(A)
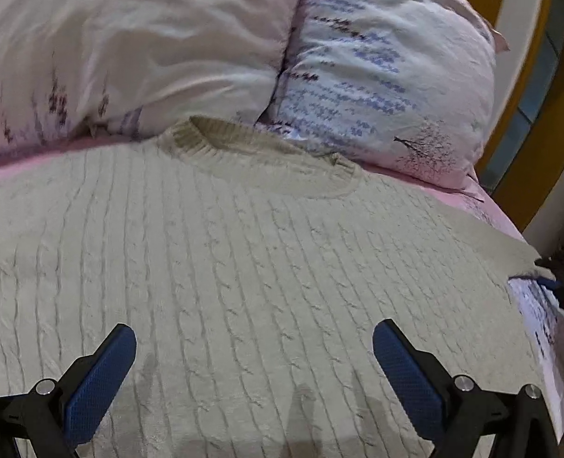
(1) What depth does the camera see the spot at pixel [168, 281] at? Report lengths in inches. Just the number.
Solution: 6.2
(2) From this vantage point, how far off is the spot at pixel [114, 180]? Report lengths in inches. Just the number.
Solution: 8.0
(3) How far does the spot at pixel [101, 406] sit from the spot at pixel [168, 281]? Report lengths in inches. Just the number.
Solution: 3.8
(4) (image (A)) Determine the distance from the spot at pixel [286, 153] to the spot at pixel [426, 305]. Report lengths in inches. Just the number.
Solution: 8.2
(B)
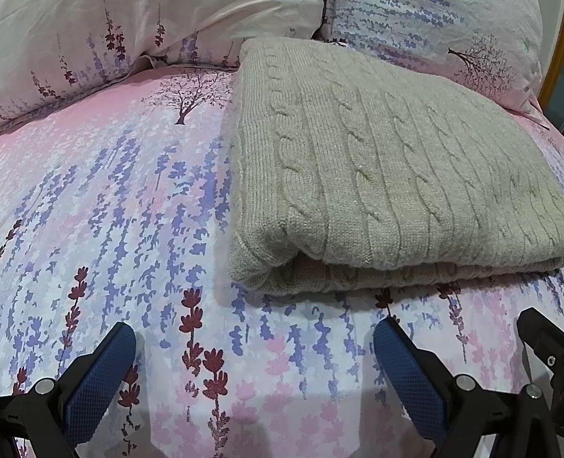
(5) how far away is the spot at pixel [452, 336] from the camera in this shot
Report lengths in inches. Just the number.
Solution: 4.5
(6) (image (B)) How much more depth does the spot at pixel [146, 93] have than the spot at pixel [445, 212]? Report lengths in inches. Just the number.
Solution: 5.0
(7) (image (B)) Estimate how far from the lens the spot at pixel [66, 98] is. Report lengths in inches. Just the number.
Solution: 9.4
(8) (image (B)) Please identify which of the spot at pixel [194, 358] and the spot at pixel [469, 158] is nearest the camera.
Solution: spot at pixel [194, 358]
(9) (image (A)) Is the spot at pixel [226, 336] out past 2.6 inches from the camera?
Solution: Yes.
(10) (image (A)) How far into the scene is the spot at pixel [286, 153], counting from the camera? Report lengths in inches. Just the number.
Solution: 12.2
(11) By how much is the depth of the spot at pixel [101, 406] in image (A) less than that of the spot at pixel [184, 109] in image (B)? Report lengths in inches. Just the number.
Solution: 5.6
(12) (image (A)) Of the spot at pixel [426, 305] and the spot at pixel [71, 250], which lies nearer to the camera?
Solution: spot at pixel [71, 250]
